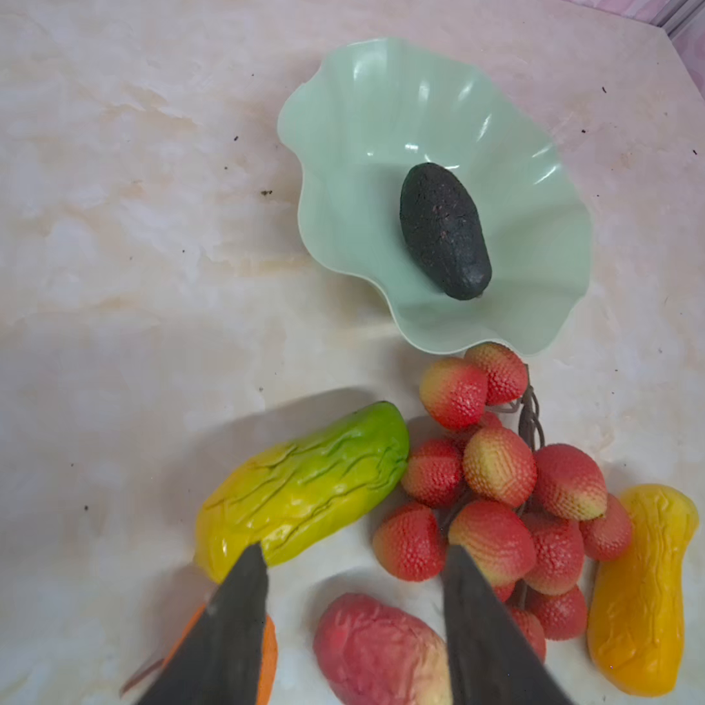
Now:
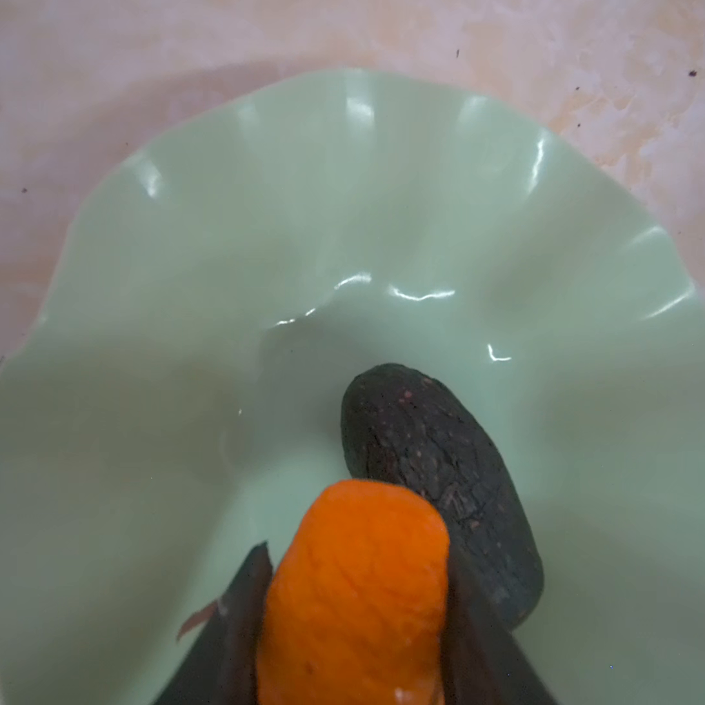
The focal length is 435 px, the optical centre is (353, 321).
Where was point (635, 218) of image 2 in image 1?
[539, 135]
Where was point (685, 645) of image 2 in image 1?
[553, 300]
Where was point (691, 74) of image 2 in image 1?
[583, 131]
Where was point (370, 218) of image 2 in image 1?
[419, 119]
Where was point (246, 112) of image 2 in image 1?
[384, 45]
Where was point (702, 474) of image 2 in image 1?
[565, 245]
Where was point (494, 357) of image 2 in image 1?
hidden
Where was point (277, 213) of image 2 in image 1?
[383, 97]
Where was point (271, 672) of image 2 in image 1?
moved
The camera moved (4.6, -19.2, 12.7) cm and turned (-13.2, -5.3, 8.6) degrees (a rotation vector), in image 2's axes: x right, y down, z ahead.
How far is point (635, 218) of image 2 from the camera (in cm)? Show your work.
Match in image 1: (539, 135)
Lens distortion: small, but non-square pixels can throw off triangulation
Depth by eye ≈ 15.0 cm
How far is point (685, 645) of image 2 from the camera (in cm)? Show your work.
Match in image 1: (553, 300)
Lens distortion: small, but non-square pixels can throw off triangulation
Depth by eye ≈ 13.5 cm
